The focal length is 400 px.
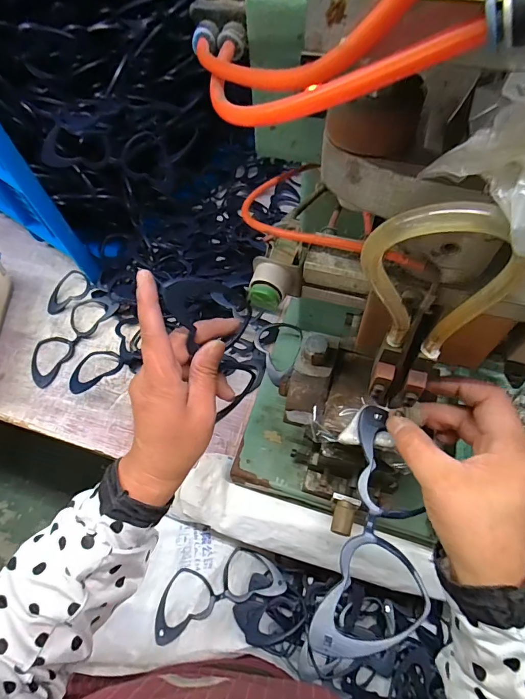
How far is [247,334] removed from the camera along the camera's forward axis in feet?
1.590

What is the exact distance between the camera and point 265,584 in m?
0.476

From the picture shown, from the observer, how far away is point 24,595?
10.73 inches

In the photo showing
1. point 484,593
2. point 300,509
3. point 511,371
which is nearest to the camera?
point 484,593

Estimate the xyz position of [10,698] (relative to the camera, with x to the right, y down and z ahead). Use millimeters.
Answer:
(-157, 218, 249)

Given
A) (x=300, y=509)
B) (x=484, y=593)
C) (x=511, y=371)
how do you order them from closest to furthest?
(x=484, y=593), (x=511, y=371), (x=300, y=509)

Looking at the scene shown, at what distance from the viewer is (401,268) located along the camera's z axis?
191mm

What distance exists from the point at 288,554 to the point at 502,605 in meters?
0.250

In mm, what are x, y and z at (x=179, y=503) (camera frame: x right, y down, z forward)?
(-93, 173, 447)

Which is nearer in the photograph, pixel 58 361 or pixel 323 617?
pixel 323 617

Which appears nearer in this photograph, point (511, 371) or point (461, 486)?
point (461, 486)

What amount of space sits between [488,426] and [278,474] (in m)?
0.231

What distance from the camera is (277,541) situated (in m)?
0.428

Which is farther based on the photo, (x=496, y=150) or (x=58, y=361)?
(x=58, y=361)

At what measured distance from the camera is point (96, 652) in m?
0.408

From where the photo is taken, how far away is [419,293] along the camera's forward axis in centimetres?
18.8

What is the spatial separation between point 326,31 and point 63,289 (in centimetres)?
59.2

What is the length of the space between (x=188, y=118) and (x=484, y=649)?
59.4 cm

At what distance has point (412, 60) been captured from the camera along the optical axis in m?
0.101

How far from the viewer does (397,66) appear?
0.103 m

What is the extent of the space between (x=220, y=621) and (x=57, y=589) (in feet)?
0.833

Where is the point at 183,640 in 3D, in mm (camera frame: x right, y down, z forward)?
(-85, 313, 430)

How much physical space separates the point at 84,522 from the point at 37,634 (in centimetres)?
7.4
